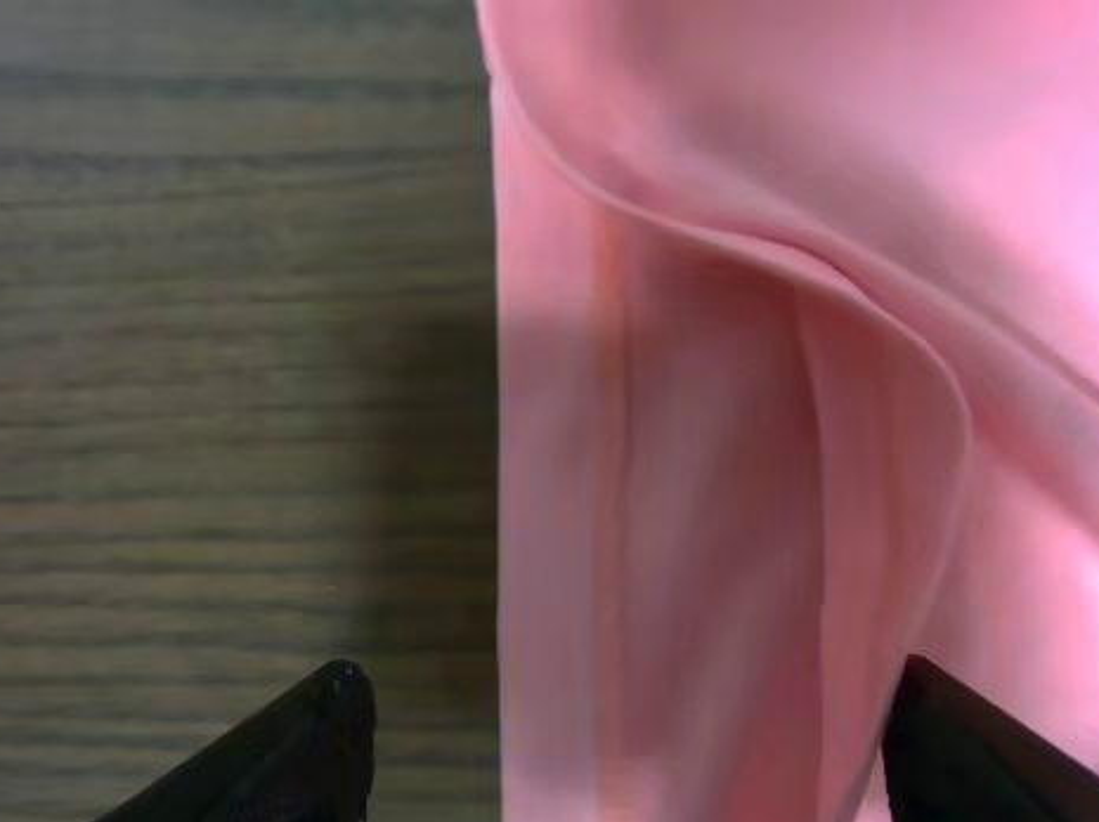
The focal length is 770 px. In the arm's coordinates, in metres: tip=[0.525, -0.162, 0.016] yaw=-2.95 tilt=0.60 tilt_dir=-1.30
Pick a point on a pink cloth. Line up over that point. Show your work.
Pink cloth: pixel (932, 244)
Where the gripper would land: (611, 673)
Offset right in the picture ≈ 0.048 m
Offset up in the picture ≈ 0.063 m
Picture right, in the arm's axes = (cos(yaw), sin(yaw)) = (cos(-2.95), sin(-2.95)) = (-0.982, -0.190)
Picture up, in the arm's axes = (-sin(yaw), cos(yaw)) = (0.190, -0.982)
Move = offset right × picture right + offset up × picture up = 0.048 × (-0.982, -0.190) + 0.063 × (0.190, -0.982) = (-0.035, -0.071) m
New position = tip + move = (0.525, -0.162) + (-0.035, -0.071) = (0.490, -0.233) m
Distance to move = √((-0.035)² + (-0.071)²) = 0.079 m
Lined up before the move (within 0.02 m)? 0.079 ≥ 0.02, so no
